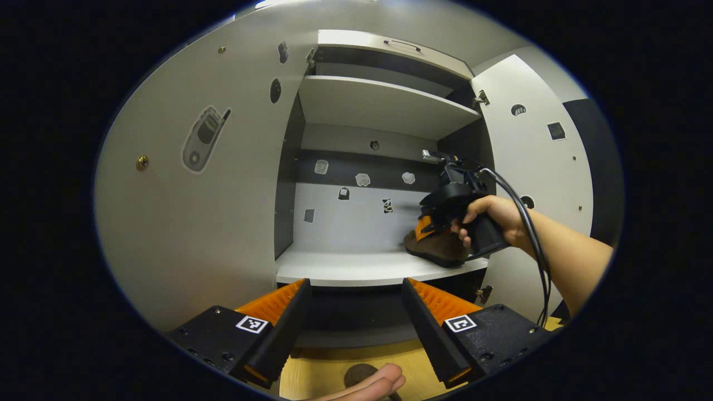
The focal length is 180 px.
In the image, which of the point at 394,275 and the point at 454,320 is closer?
the point at 454,320

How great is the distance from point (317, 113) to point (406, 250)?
1.761 ft

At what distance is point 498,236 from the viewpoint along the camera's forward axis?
186 millimetres

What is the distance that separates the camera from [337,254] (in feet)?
1.412

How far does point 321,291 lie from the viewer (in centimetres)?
49.6

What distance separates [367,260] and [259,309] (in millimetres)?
331

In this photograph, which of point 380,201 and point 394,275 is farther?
point 380,201

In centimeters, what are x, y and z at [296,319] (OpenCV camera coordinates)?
(-4.0, 8.9, 9.2)

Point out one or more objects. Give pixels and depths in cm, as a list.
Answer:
- shoe cabinet (390, 105): 39.9 cm

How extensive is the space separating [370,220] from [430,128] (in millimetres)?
400

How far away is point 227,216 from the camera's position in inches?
4.58

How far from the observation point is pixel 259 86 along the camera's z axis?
0.393ft

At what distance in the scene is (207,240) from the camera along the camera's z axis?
0.087 meters

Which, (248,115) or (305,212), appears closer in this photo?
(248,115)

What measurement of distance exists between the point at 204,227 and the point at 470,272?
0.525 meters

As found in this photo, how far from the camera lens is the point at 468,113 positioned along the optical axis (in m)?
0.352

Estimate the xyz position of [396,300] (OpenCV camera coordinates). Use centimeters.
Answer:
(12.5, 33.4, 45.7)

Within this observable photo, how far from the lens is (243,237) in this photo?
146mm
